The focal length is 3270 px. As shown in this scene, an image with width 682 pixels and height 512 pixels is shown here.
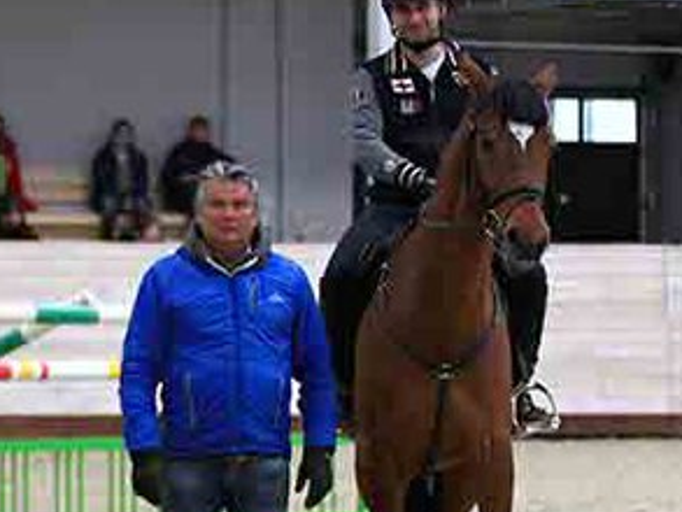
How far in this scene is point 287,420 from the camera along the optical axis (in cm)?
1016

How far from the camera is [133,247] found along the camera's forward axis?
1076 inches

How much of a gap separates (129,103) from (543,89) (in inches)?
901

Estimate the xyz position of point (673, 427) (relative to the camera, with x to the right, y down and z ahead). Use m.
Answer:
(2.86, 1.47, 28.31)

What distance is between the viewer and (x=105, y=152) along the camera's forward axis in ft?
104

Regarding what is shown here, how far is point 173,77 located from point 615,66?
513 cm

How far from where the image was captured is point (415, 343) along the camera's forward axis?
1029 centimetres

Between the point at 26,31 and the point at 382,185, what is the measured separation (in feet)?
72.2

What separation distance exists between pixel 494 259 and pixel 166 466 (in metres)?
1.42

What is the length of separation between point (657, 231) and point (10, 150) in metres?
7.96

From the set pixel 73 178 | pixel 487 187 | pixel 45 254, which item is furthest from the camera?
pixel 73 178

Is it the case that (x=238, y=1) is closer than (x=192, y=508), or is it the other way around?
(x=192, y=508)

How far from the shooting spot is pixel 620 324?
28.2m

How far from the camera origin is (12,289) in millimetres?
27123

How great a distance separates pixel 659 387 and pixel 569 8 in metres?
4.76

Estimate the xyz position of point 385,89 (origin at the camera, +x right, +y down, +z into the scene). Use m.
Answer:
(0.14, -0.55, 10.77)

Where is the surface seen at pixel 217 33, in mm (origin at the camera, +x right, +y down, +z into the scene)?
(-1242, -2238, 32955)

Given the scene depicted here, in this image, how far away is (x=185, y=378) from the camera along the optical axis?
9.92 meters

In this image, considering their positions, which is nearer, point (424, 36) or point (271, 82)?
point (424, 36)

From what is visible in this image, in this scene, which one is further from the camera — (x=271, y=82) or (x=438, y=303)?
(x=271, y=82)

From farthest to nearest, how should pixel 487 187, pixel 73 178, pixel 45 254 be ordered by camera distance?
pixel 73 178 → pixel 45 254 → pixel 487 187

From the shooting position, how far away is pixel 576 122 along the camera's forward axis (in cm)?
3503

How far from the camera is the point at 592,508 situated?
20.0m
